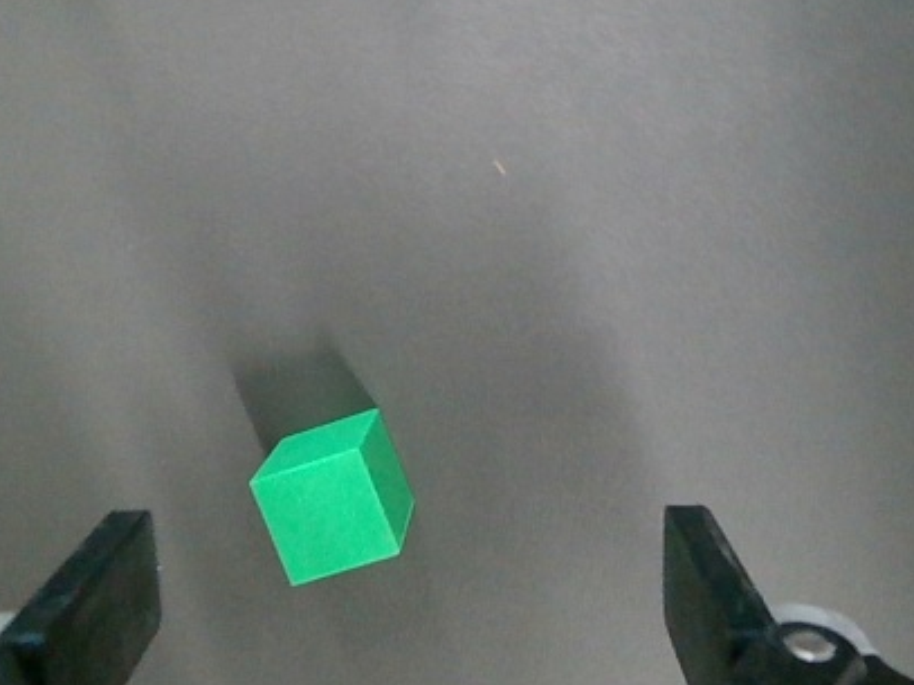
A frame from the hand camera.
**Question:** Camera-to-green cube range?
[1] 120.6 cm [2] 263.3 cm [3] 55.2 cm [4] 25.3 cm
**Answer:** 4

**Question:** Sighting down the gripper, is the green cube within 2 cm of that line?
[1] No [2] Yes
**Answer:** 1

